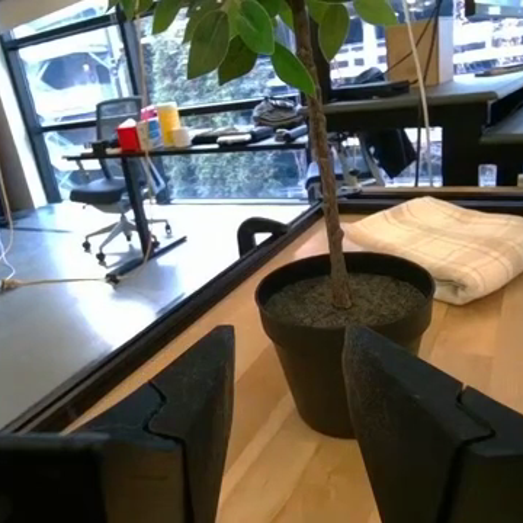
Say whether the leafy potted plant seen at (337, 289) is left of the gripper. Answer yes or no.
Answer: no
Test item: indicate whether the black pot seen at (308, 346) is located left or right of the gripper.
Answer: right
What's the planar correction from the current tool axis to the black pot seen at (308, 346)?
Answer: 2.5 cm right, 8.8 cm down
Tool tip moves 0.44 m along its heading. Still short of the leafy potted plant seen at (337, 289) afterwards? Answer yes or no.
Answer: no
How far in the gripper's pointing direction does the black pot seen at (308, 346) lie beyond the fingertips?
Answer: 15.5 cm
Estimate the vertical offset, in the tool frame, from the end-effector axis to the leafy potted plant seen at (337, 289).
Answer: 7.2 cm down
